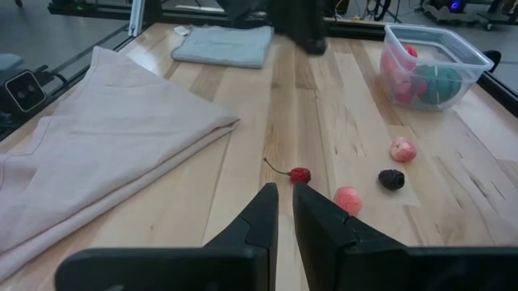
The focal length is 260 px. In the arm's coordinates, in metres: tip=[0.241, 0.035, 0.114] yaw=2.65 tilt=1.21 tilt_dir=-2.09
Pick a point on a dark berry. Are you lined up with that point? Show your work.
Dark berry: at (392, 179)
Going straight down, the gripper lands: below the image
Error right in the image ≈ 0.140 m
Error up in the image ≈ 0.119 m
Image right, in the arm's axes = (cos(yaw), sin(yaw)) = (cos(2.65), sin(2.65)) = (-0.882, 0.472)
Image up, in the arm's axes = (-sin(yaw), cos(yaw)) = (-0.472, -0.882)
Move = error right × image right + error up × image up = 0.140 × (-0.882, 0.472) + 0.119 × (-0.472, -0.882) = (-0.180, -0.039) m
New position = tip + move = (0.241, 0.035) + (-0.180, -0.039) = (0.061, -0.004) m
Length of the move = √((-0.180)² + (-0.039)²) = 0.184 m
Lined up (within 0.02 m)? 0.184 ≥ 0.02, so no
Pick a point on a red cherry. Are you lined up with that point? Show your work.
Red cherry: at (301, 175)
Going straight down, the gripper lands: below the image
Error right in the image ≈ 0.043 m
Error up in the image ≈ 0.123 m
Image right, in the arm's axes = (cos(yaw), sin(yaw)) = (cos(2.65), sin(2.65)) = (-0.882, 0.472)
Image up, in the arm's axes = (-sin(yaw), cos(yaw)) = (-0.472, -0.882)
Move = error right × image right + error up × image up = 0.043 × (-0.882, 0.472) + 0.123 × (-0.472, -0.882) = (-0.096, -0.088) m
New position = tip + move = (0.241, 0.035) + (-0.096, -0.088) = (0.145, -0.053) m
Length of the move = √((-0.096)² + (-0.088)²) = 0.130 m
Lined up (within 0.02 m)? 0.130 ≥ 0.02, so no
